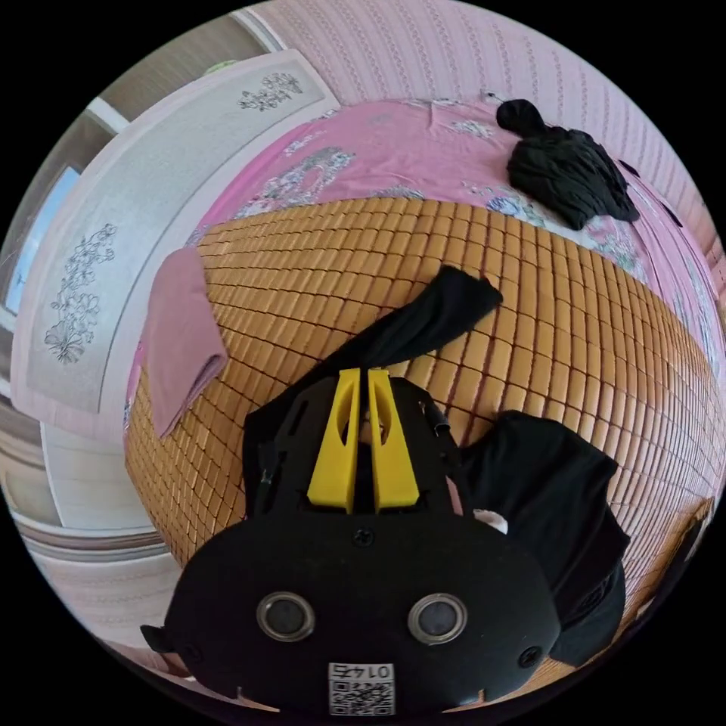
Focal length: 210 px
- point (525, 480) distance to camera: 0.148 m
- point (331, 452) camera distance: 0.071 m
- depth to point (197, 291): 0.283 m
- point (311, 330) z distance from camera: 0.258 m
- point (510, 333) depth (from camera): 0.194 m
